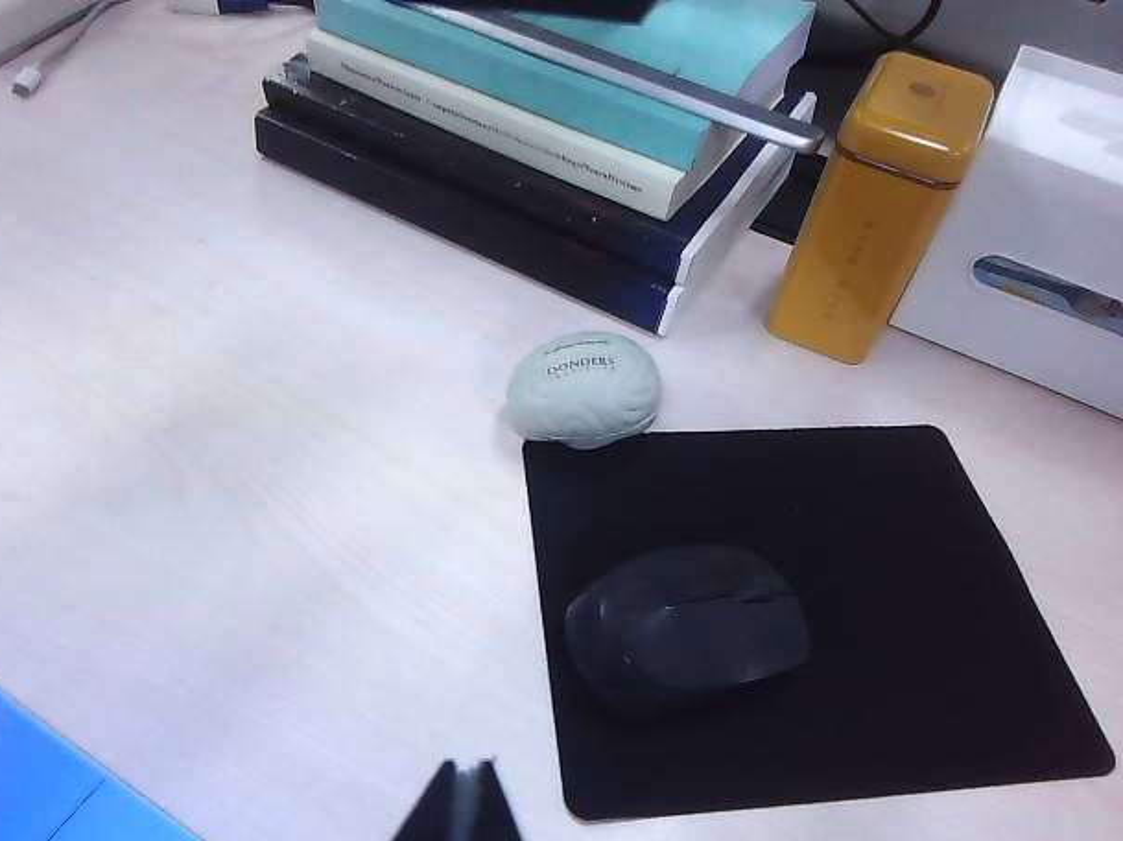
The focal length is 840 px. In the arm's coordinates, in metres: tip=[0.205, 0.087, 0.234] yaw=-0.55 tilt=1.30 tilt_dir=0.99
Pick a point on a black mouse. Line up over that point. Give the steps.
Black mouse: pixel (683, 626)
Where the gripper would land: below the image
Gap right in the image ≈ 0.075 m
Gap up in the image ≈ 0.129 m
Image right, in the arm's axes = (cos(yaw), sin(yaw)) = (cos(-0.55), sin(-0.55)) = (0.853, -0.523)
Image up, in the arm's axes = (-sin(yaw), cos(yaw)) = (0.523, 0.853)
Move = gap right * image right + gap up * image up = 0.075 * (0.853, -0.523) + 0.129 * (0.523, 0.853) = (0.131, 0.071) m
Goal = tip + move = (0.205, 0.087) + (0.131, 0.071) = (0.336, 0.158) m
Distance to move = sqrt(0.131^2 + 0.071^2) = 0.149 m
Lined up before moving (within 0.02 m)? 0.149 >= 0.02, so no
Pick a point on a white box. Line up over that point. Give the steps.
White box: pixel (1039, 198)
Where the gripper would land: below the image
Gap right in the image ≈ 0.251 m
Gap up in the image ≈ 0.329 m
Image right, in the arm's axes = (cos(yaw), sin(yaw)) = (cos(-0.55), sin(-0.55)) = (0.853, -0.523)
Image up, in the arm's axes = (-sin(yaw), cos(yaw)) = (0.523, 0.853)
Move = gap right * image right + gap up * image up = 0.251 * (0.853, -0.523) + 0.329 * (0.523, 0.853) = (0.386, 0.149) m
Goal = tip + move = (0.205, 0.087) + (0.386, 0.149) = (0.591, 0.236) m
Distance to move = sqrt(0.386^2 + 0.149^2) = 0.414 m
Lined up before moving (within 0.02 m)? 0.414 >= 0.02, so no
